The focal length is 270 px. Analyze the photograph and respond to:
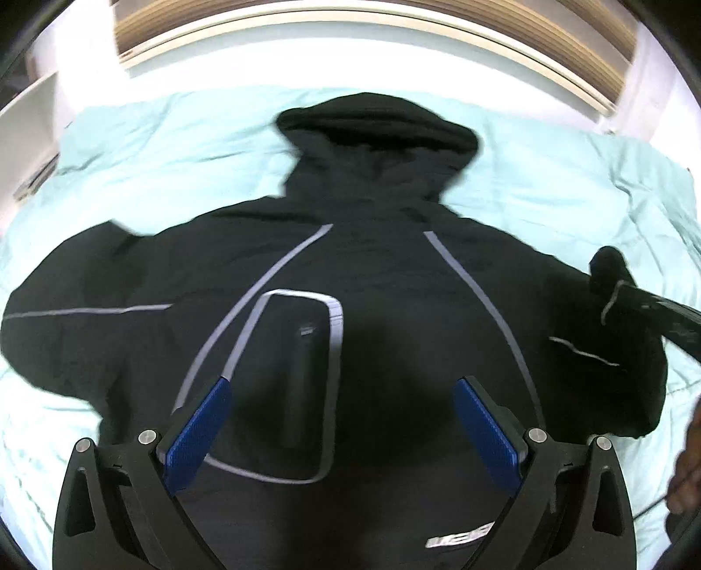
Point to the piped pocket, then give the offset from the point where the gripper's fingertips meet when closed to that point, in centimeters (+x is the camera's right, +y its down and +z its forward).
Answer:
(302, 376), offset (-3.9, 3.7, 10.1)

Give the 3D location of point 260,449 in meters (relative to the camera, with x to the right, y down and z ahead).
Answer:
(-0.075, 0.131, 0.197)

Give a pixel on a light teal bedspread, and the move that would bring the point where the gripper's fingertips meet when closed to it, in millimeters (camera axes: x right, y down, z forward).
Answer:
(166, 158), offset (-350, -300, 259)

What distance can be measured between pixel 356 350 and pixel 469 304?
5.37 inches

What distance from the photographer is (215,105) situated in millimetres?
438

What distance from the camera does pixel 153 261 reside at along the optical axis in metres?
0.282

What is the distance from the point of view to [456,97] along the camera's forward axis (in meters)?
0.493

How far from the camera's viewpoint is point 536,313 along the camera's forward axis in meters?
0.271

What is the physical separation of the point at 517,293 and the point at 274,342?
28.1 cm

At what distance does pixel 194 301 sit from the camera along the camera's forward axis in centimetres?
25.6

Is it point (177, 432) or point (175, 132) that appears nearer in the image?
point (177, 432)

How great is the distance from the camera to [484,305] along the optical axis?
0.278 meters

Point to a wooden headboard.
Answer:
(350, 15)

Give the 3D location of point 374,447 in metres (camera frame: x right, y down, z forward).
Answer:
(0.023, 0.132, 0.211)

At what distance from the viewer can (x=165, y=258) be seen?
11.24 inches

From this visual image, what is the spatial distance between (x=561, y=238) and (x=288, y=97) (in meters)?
0.593

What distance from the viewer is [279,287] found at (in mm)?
263

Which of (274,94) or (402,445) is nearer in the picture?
(402,445)

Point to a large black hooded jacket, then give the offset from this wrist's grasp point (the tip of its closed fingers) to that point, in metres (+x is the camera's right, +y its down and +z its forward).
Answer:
(373,280), offset (0.027, -0.051, 0.157)

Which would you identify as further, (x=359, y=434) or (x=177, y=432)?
(x=359, y=434)

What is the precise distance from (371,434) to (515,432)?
0.560ft
